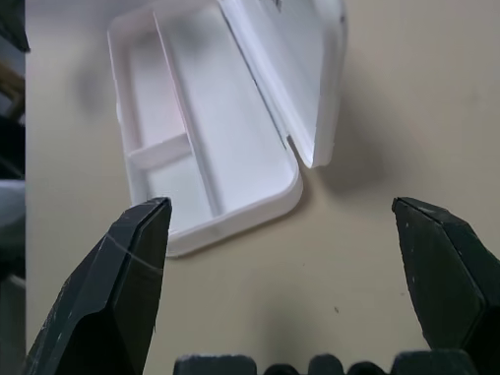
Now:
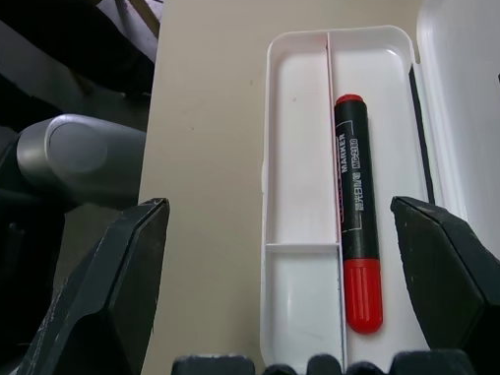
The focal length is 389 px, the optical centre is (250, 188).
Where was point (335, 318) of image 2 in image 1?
[201, 194]
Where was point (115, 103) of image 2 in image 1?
hidden
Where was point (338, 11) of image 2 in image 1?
[165, 0]
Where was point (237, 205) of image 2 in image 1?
[109, 152]
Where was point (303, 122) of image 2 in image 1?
[151, 77]
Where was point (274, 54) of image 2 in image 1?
[118, 41]
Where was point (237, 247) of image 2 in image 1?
[115, 181]
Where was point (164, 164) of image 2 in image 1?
[44, 148]
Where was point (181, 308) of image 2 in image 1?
[74, 244]
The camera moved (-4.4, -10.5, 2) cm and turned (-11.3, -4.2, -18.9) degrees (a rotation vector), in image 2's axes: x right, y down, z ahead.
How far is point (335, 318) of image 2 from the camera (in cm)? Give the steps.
Match in image 1: (201, 194)
Lens distortion: small
With the camera's turn undone = (201, 194) rotated by (11.3, 4.2, 18.9) degrees = (242, 106)
Disparity in y = 106 − 318 = -212 px
Pixels from centre = 106 − 188 = -82 px
Depth = (focal length × move down − pixels from centre × move ahead) ÷ disparity = (389 × (-10.5) − (-82) × 2) ÷ (-212) = (-4084.5 − (-164)) ÷ (-212) = -3920.5 ÷ (-212) = 18.5 cm
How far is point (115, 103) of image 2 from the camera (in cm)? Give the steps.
Match in image 1: hidden, so can't triangulate
Estimated depth ≈ 128.0 cm
